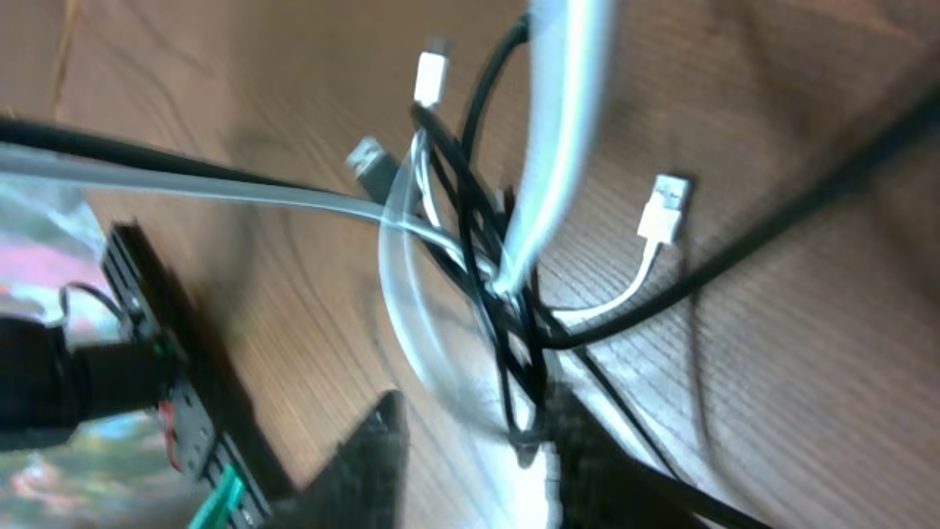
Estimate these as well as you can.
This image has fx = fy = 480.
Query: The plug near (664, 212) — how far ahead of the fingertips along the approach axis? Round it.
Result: 0.11 m in the pointing direction.
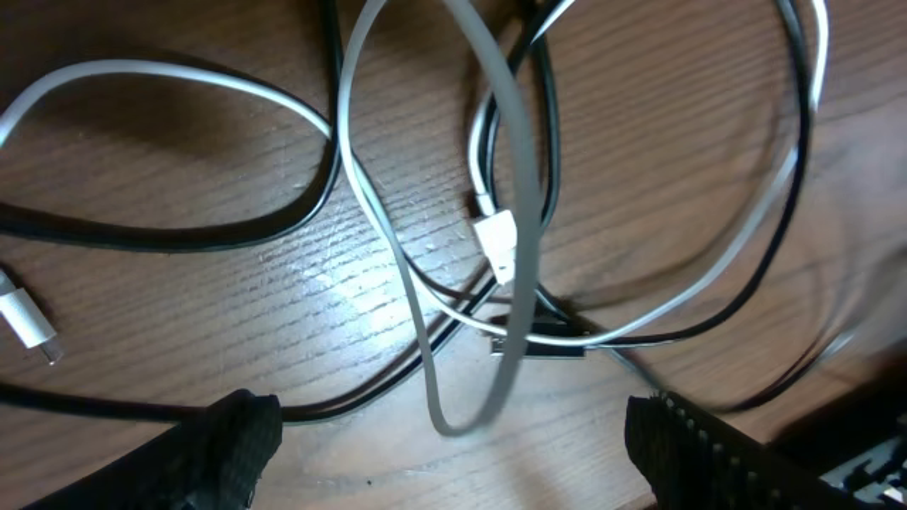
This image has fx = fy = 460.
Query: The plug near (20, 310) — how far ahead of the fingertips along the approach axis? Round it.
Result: 0.04 m in the pointing direction.
